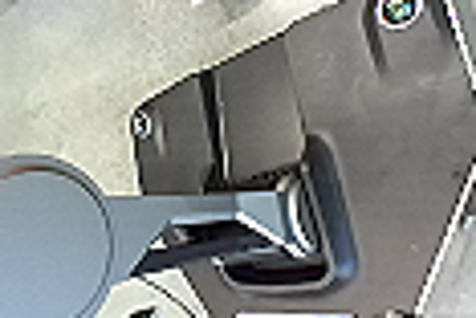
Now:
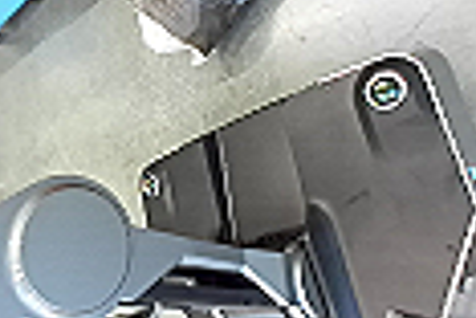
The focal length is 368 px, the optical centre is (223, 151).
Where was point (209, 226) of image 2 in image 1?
[201, 165]
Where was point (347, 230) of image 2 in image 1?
[348, 161]
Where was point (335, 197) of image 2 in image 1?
[337, 126]
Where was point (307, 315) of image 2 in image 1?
[303, 249]
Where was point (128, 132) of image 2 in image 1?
[120, 83]
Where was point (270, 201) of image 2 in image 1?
[267, 139]
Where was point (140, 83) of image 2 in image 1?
[135, 30]
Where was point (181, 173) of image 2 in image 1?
[174, 111]
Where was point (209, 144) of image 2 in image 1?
[205, 82]
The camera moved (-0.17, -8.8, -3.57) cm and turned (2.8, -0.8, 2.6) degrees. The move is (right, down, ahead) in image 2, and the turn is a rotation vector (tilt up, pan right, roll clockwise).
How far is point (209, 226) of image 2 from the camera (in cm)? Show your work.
Same point in image 1: (201, 165)
Lens distortion: small
Without the rotation = (201, 165) rotated by (-2.8, 0.8, -2.6) degrees = (207, 184)
Parallax in y = 184 - 226 = -42 px
Pixels from centre = 184 - 151 = 33 px
Depth = (focal length * move down - pixels from centre * move ahead) / parallax = (368 * (-8.8) - 33 * (-3.57)) / (-42) = (-3238.4 - (-117.81)) / (-42) = -3120.59 / (-42) = 74.3 cm
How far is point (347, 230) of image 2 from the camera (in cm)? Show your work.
Same point in image 1: (348, 161)
Lens distortion: small
Without the rotation = (348, 161) rotated by (-2.8, 0.8, -2.6) degrees = (355, 173)
Parallax in y = 173 - 230 = -57 px
Pixels from centre = 173 - 151 = 22 px
Depth = (focal length * move down - pixels from centre * move ahead) / parallax = (368 * (-8.8) - 22 * (-3.57)) / (-57) = (-3238.4 - (-78.54)) / (-57) = -3159.86 / (-57) = 55.4 cm
